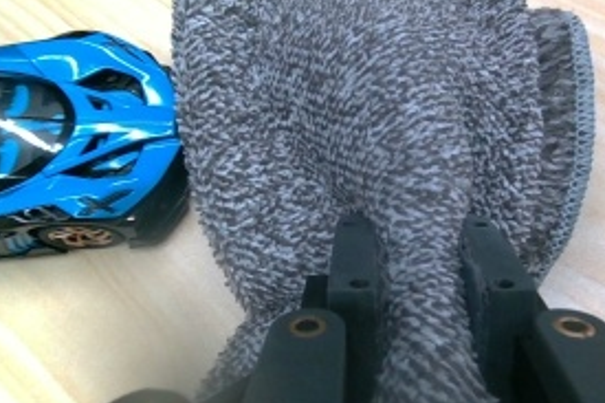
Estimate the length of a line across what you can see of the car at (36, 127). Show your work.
Real span ≈ 6.5 cm
Edges: (30, 42), (47, 252)
Apparent span = sqrt((47 - 30)^2 + (252 - 42)^2) = 211 px
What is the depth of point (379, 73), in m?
0.102
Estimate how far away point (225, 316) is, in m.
0.138
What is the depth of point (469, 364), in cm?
8.0
